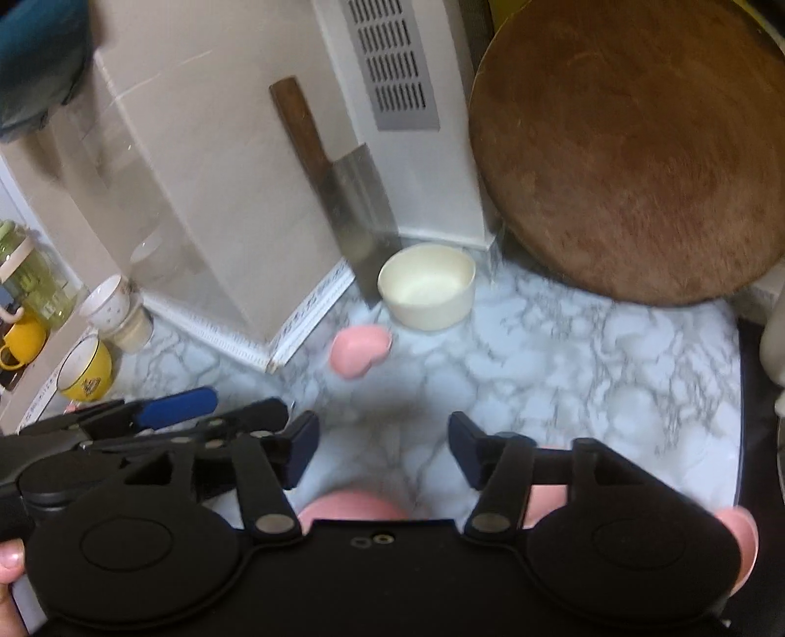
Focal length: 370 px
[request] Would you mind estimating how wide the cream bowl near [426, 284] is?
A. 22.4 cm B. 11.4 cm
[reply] B
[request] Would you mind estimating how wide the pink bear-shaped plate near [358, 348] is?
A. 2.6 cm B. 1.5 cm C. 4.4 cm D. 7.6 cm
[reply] D
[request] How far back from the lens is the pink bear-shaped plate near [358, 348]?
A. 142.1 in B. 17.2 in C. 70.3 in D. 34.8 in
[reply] B
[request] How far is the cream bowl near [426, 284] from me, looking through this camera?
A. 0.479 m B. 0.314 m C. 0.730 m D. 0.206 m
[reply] A
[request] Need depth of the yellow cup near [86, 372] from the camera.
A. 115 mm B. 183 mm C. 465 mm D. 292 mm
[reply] C
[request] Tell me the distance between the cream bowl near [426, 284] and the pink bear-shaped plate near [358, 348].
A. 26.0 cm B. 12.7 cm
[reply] B
